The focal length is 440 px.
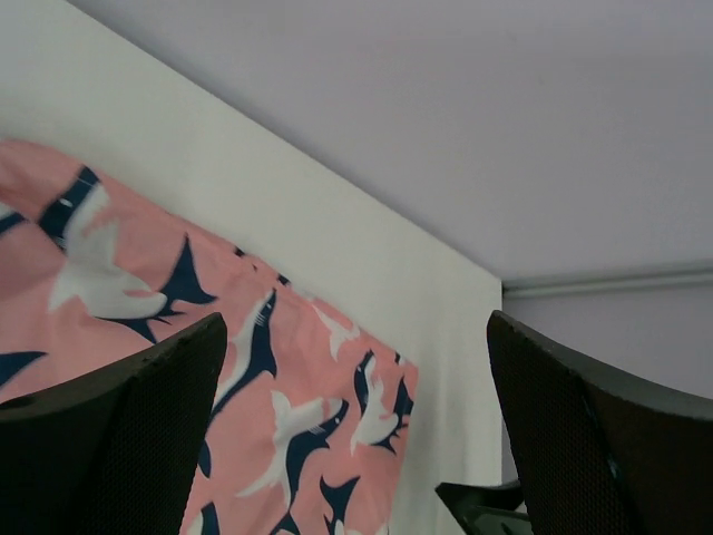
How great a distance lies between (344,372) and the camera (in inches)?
17.28

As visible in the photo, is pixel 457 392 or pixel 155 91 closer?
pixel 155 91

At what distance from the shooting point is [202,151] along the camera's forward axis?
1.131 feet

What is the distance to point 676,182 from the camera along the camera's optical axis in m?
0.431

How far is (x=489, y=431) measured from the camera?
2.249ft

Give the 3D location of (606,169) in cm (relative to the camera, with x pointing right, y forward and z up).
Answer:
(24.9, 42.4, 9.7)

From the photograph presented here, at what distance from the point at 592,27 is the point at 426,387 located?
0.421m

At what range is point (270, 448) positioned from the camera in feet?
1.171

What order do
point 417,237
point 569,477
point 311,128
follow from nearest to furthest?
point 569,477 → point 311,128 → point 417,237

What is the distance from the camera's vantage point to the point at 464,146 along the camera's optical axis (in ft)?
1.349

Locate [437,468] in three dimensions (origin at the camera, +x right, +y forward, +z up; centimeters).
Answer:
(10.8, 55.7, -25.6)

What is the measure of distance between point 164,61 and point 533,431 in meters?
0.356

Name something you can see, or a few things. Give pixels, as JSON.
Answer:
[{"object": "pink shorts", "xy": [224, 390]}]

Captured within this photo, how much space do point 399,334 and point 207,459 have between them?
0.273 m

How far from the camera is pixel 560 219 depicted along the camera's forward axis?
534 mm

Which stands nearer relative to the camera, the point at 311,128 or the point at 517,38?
the point at 517,38

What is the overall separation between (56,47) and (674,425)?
35.1cm

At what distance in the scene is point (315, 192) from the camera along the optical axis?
44.3cm
